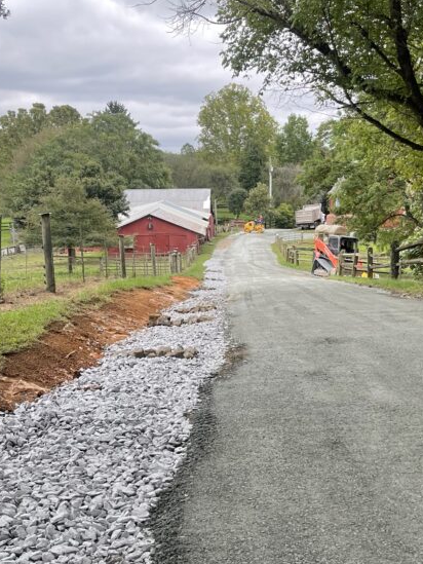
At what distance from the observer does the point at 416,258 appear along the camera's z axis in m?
20.0

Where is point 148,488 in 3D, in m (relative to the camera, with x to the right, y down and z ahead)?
(-0.41, 1.35, 3.93)

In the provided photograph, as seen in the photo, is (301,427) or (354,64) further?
(354,64)

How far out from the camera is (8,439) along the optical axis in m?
4.82

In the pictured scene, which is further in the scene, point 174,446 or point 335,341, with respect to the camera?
point 335,341

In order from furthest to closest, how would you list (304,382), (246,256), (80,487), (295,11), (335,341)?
1. (246,256)
2. (295,11)
3. (335,341)
4. (304,382)
5. (80,487)

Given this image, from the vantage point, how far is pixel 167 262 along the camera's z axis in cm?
2804

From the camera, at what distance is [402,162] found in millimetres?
18388

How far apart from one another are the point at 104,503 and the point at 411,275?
61.9ft

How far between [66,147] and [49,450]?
39.6 meters

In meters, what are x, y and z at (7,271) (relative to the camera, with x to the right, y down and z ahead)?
(-7.89, -0.34, 24.56)

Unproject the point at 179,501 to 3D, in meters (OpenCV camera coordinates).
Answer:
(-0.20, 1.37, 3.72)

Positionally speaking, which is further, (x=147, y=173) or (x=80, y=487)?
(x=147, y=173)

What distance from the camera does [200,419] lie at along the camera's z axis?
208 inches

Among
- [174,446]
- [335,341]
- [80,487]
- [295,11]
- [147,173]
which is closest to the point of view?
[80,487]

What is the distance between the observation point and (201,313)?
1299 centimetres

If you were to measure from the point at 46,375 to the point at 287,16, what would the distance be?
10.1 m

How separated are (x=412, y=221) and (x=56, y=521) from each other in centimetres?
1951

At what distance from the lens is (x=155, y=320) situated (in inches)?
499

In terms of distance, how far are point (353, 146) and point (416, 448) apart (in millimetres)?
17213

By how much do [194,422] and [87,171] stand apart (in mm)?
32534

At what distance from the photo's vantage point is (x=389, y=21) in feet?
44.1

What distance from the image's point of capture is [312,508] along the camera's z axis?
3461mm
